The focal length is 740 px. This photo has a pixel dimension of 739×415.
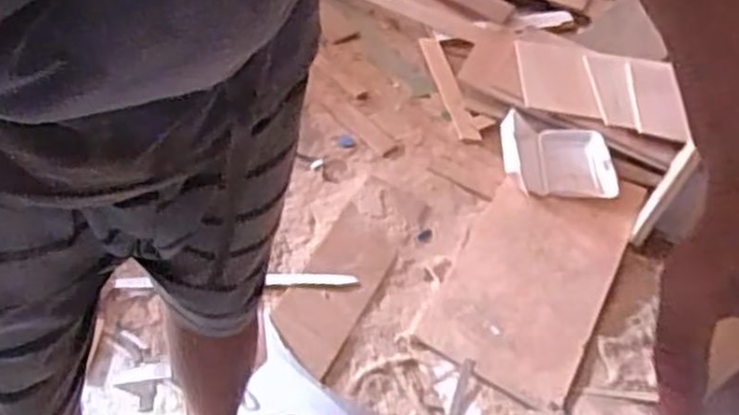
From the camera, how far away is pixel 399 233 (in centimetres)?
152.8

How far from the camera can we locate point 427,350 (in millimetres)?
1369

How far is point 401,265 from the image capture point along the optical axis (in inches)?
58.20

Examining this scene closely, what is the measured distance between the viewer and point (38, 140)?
47.9 cm

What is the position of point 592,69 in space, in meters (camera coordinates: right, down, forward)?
(0.496, -0.325, 1.834)

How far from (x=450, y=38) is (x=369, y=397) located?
1000mm

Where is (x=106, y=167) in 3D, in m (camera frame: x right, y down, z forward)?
(-0.192, -0.028, 0.523)

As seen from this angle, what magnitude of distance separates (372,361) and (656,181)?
2.400 feet

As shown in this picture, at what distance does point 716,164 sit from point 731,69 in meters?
0.048

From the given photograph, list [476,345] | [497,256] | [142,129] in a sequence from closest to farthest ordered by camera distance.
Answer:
1. [142,129]
2. [476,345]
3. [497,256]

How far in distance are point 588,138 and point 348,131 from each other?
506 millimetres

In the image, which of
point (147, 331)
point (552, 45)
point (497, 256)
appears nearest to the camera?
point (147, 331)

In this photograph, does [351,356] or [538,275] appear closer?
[351,356]

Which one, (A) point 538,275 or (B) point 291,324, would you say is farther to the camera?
(A) point 538,275

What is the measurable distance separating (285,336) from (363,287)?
195 millimetres

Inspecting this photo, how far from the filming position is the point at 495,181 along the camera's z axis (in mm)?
1667

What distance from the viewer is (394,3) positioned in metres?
1.993

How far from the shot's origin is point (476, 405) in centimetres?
132.8

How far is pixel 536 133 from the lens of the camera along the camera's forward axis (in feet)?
5.638

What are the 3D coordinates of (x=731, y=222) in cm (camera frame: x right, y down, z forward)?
(16.6, 0.4, 40.3)

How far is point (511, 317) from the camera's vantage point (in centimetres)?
145.3

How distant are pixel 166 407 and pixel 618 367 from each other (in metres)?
0.762

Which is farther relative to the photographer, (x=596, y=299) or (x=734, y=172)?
(x=596, y=299)
